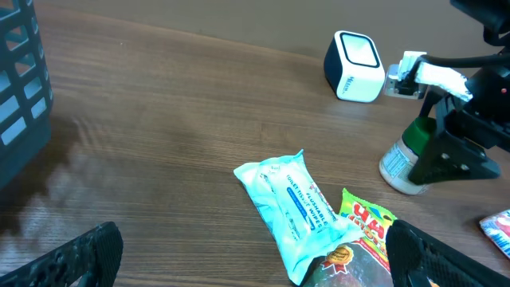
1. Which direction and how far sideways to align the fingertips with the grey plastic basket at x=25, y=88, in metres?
It's 0.194 metres to the left.
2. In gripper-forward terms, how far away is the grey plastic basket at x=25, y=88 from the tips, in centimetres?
Around 14.4 centimetres forward.
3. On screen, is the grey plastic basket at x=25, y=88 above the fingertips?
Yes.
